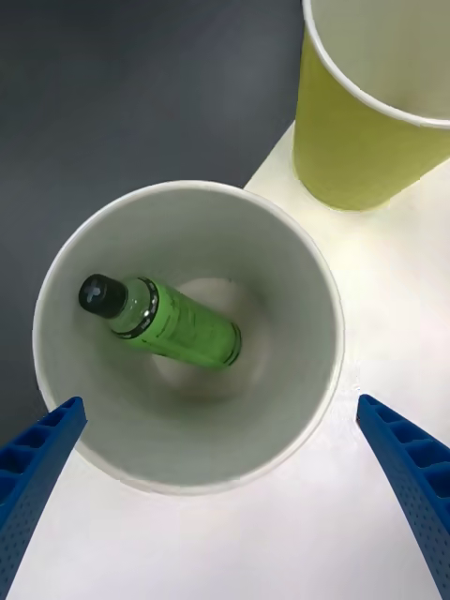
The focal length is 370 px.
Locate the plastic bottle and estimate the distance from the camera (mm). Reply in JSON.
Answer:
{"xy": [163, 321], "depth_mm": 293}

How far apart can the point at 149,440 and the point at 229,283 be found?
0.789 feet

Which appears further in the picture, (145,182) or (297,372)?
(145,182)

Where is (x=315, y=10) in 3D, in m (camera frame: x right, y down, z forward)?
(0.074, -0.234, 0.294)

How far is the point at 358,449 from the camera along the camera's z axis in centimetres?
44.9

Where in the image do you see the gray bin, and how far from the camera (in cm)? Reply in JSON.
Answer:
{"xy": [188, 338], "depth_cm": 32.7}

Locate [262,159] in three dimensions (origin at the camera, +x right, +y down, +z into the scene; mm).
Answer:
(55, -195, 504)

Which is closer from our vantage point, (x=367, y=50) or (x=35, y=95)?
(x=367, y=50)

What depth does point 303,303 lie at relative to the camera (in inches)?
11.68

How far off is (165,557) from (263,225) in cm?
41.2

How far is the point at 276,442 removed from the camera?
0.814ft

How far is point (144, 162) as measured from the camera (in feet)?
1.722

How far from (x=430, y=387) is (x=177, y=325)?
0.342 m

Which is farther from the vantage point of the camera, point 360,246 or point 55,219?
point 55,219

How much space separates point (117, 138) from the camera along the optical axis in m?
0.534

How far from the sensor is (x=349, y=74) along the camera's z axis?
0.433m

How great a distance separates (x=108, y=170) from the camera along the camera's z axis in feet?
1.736

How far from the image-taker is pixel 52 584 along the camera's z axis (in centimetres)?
43.9

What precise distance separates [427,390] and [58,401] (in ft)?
1.389
